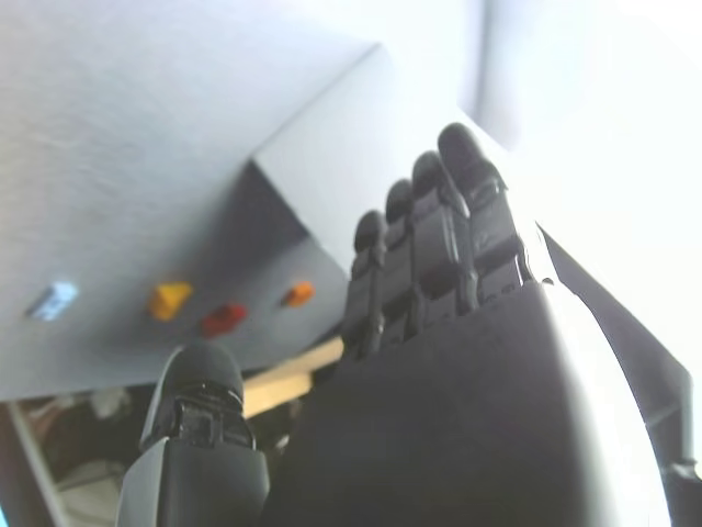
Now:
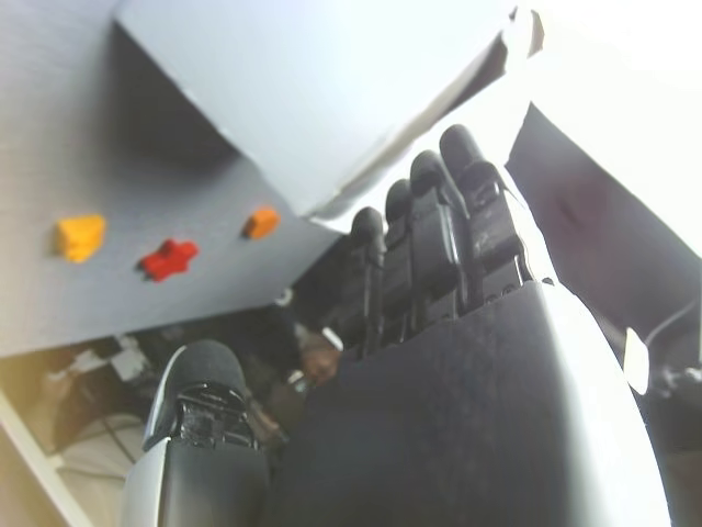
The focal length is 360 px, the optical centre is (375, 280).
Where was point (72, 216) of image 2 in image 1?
[168, 283]
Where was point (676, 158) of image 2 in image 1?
[658, 276]
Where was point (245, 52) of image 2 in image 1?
[347, 197]
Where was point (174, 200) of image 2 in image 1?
[243, 274]
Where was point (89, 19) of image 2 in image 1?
[235, 157]
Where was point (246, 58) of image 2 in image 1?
[347, 201]
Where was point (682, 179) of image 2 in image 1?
[665, 293]
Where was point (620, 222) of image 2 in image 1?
[613, 323]
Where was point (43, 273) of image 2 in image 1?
[130, 326]
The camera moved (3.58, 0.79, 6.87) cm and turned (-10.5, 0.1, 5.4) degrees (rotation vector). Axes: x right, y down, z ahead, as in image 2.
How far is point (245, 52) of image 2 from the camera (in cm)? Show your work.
Match in image 1: (347, 197)
Lens distortion: small
Corrected for the turn = (347, 197) rotated by (10.5, -0.1, -5.4) degrees = (333, 127)
Shift in x = 333 - 245 = 88 px
Pixels from centre = 333 - 375 = -42 px
Depth = (focal length * move right - pixels from centre * move ahead) / shift = (360 * 3.58 - (-42) * 6.87) / 88 = (1288.8 - (-288.54)) / 88 = 1577.34 / 88 = 17.9 cm
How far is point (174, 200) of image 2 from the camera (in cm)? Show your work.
Match in image 1: (243, 274)
Lens distortion: small
Corrected for the turn = (243, 274) rotated by (10.5, -0.1, -5.4) degrees = (237, 220)
Shift in x = 237 - 174 = 63 px
Pixels from centre = 237 - 375 = -138 px
Depth = (focal length * move right - pixels from centre * move ahead) / shift = (360 * 3.58 - (-138) * 6.87) / 63 = (1288.8 - (-948.06)) / 63 = 2236.86 / 63 = 35.5 cm
